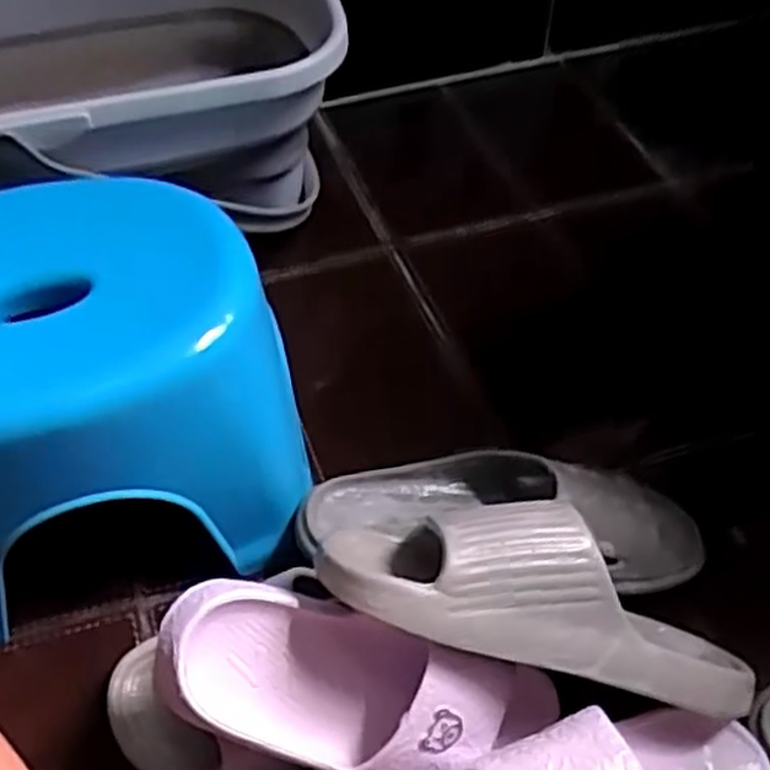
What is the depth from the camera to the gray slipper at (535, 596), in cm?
49.7
